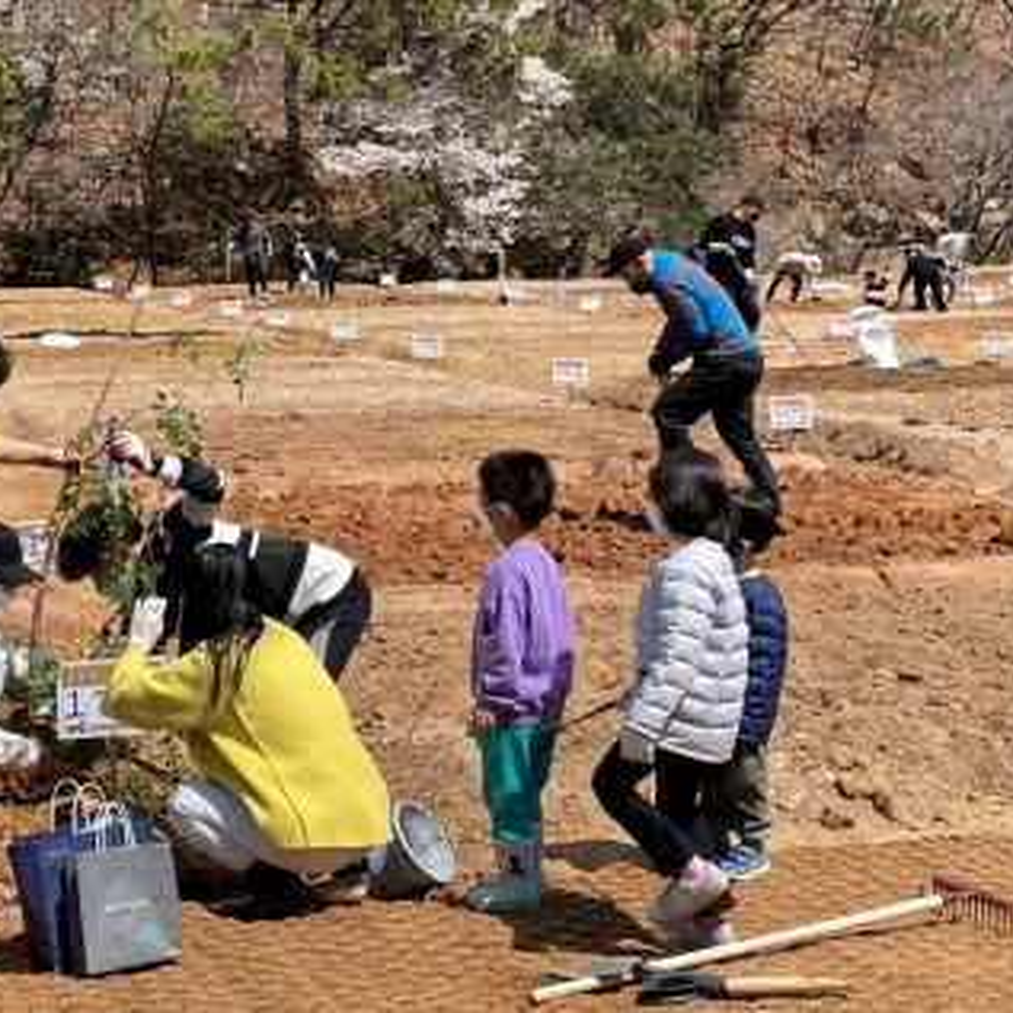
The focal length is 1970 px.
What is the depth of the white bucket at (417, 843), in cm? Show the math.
Endpoints: (408, 800), (408, 897)
Real size ≈ 29.4 cm
Size in pixels = 897 − 800 = 97 px
Distance from the camera = focal length × real size / size in pixels = 1970 × 29.4 / 97 = 597.1 cm
